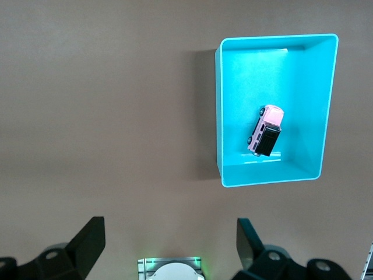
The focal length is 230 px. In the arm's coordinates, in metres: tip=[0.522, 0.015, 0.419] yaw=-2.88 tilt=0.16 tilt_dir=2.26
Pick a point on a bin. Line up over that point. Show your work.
Bin: at (218, 116)
Spot straight below the gripper: (170, 121)
Error right in the picture ~ 0.112 m
Error up in the picture ~ 0.017 m
Picture right, in the arm's axes = (cos(yaw), sin(yaw)) = (cos(-2.88), sin(-2.88)) = (-0.966, -0.259)
Picture up, in the arm's axes = (-sin(yaw), cos(yaw)) = (0.259, -0.966)
Move = error right * picture right + error up * picture up = 0.112 * (-0.966, -0.259) + 0.017 * (0.259, -0.966) = (-0.104, -0.045) m
New position = tip + move = (0.522, 0.015) + (-0.104, -0.045) = (0.418, -0.030) m
Length of the move = sqrt((-0.104)**2 + (-0.045)**2) = 0.113 m
Lined up already (within 0.02 m)? 0.113 >= 0.02, so no
